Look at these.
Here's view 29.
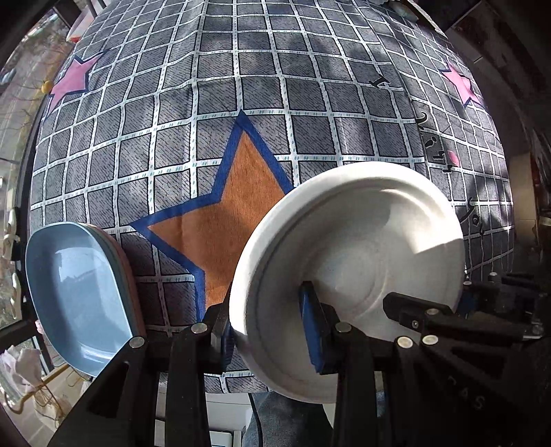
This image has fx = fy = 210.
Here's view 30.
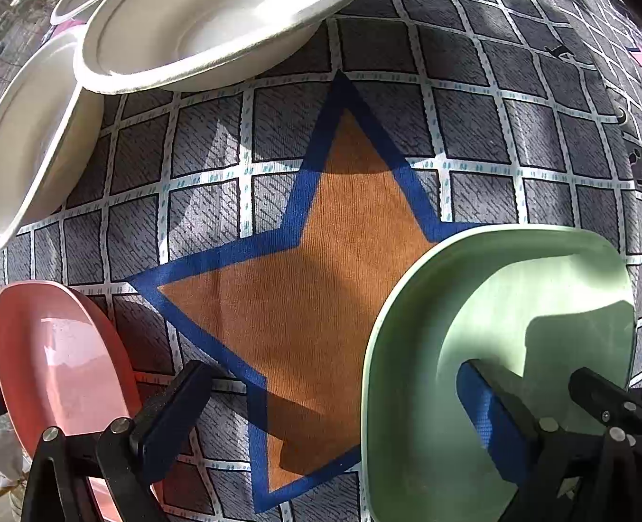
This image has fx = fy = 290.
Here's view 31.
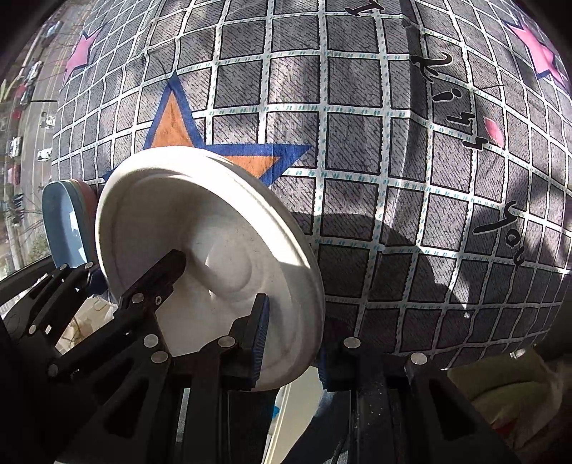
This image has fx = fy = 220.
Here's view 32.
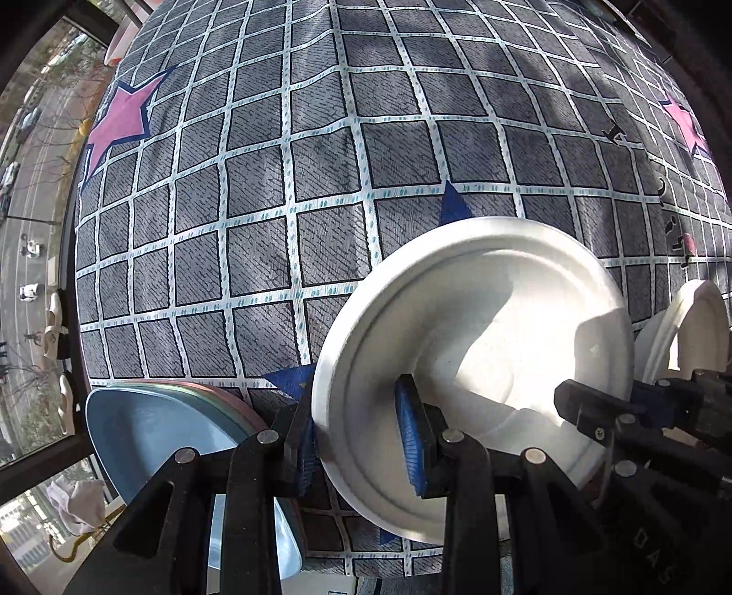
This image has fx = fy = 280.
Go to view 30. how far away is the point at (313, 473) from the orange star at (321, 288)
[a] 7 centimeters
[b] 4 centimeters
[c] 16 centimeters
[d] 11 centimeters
d
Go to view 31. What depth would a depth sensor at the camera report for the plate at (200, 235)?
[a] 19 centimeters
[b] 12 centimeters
b
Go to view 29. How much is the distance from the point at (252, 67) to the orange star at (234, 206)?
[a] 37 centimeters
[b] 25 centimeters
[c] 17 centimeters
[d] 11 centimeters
c
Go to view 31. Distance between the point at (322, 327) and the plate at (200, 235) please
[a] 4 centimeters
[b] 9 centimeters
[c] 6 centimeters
b
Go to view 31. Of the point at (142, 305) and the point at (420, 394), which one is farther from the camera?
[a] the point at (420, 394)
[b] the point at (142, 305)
b
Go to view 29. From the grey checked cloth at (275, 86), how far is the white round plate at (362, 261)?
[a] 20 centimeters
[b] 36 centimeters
a
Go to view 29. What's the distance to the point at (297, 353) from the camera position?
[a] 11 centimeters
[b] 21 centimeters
a
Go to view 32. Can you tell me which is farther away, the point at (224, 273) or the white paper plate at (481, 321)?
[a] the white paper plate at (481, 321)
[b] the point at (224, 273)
b
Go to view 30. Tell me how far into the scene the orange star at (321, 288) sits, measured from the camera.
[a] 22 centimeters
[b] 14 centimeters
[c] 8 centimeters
b
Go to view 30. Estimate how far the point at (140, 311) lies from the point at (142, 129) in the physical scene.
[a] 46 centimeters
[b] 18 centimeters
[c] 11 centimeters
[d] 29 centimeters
c
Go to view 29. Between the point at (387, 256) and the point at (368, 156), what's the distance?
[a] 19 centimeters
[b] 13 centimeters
b
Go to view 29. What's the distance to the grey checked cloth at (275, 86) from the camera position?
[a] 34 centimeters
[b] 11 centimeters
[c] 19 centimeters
c
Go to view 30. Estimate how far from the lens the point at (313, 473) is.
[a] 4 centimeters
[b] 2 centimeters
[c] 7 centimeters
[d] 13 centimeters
d
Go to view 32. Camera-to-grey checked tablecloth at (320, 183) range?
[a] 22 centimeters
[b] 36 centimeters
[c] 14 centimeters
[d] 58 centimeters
c
